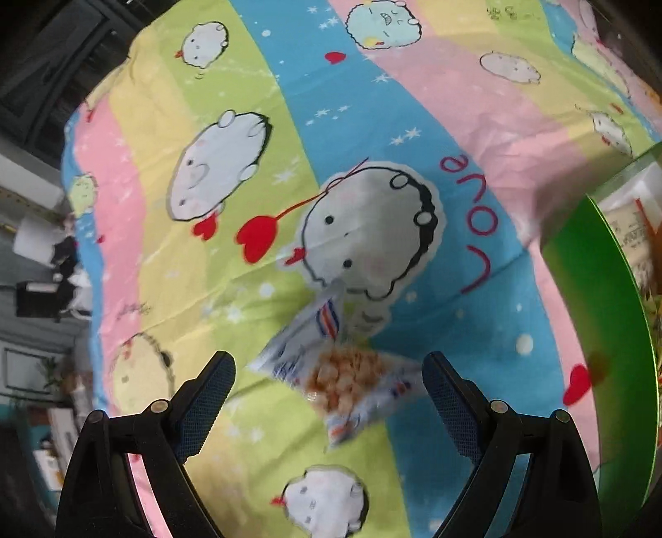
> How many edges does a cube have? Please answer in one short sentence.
A cube has twelve edges.
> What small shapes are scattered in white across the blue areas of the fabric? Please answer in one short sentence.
Small white stars and dots are scattered across the blue areas.
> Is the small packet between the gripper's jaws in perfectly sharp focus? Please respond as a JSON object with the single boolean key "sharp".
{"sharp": false}
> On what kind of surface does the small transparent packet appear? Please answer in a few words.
A colourful printed cloth
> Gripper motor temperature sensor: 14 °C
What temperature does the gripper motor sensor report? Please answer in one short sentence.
The gripper motor sensor reports a temperature of 14 °C.
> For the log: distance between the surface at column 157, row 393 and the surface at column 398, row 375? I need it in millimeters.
239mm
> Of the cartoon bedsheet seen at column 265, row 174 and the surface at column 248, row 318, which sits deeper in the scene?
The cartoon bedsheet seen at column 265, row 174
